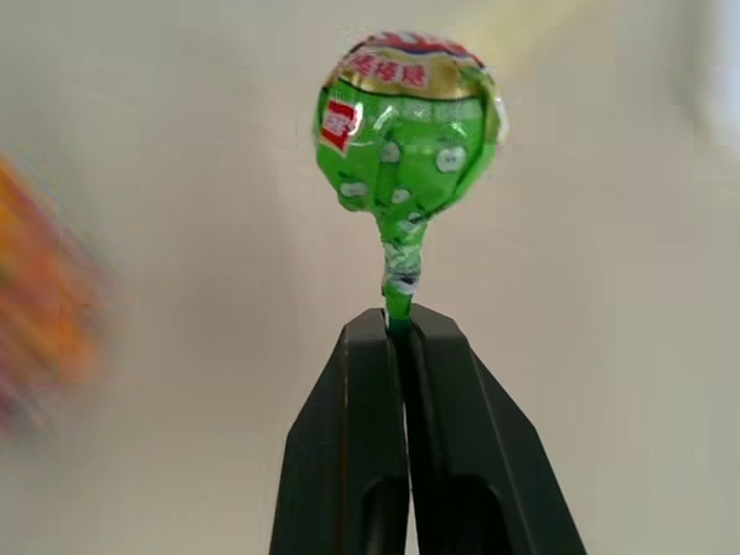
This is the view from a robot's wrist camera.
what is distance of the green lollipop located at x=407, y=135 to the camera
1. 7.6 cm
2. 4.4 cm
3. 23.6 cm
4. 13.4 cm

1

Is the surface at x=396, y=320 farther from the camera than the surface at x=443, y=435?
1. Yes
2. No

1

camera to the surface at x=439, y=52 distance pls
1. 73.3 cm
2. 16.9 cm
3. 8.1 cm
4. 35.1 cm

3

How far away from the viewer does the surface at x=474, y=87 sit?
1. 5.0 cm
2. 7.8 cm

2

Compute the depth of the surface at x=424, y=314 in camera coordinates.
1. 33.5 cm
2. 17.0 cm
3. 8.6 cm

3

